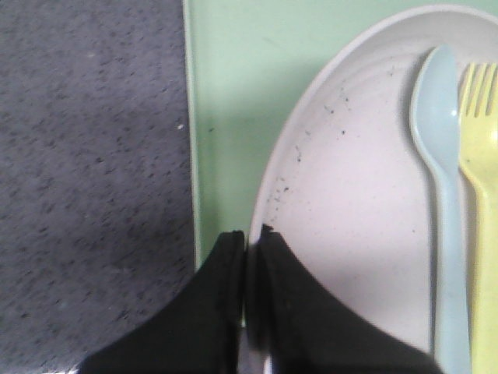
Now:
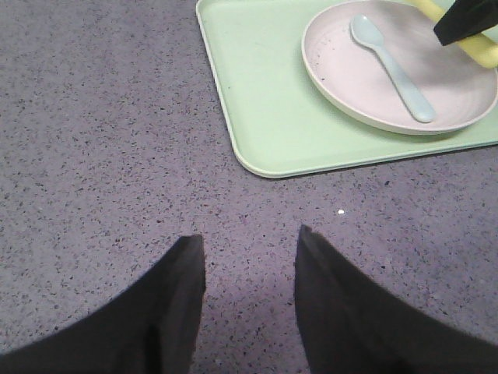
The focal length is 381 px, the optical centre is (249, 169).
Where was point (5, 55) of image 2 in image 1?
out of view
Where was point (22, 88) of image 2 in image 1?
out of view
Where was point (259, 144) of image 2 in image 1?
hidden
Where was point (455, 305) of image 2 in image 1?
out of view
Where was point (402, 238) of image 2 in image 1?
out of view
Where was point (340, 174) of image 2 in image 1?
hidden
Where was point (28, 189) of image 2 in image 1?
out of view
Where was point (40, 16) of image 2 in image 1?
out of view
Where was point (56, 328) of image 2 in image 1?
out of view
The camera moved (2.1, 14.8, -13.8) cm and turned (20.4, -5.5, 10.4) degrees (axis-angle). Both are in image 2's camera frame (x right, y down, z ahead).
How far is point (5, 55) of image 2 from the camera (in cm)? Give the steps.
Same point in image 1: out of view, so can't triangulate
Estimated depth ~ 38.1 cm
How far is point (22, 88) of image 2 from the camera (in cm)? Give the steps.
Same point in image 1: out of view, so can't triangulate
Estimated depth ~ 35.8 cm
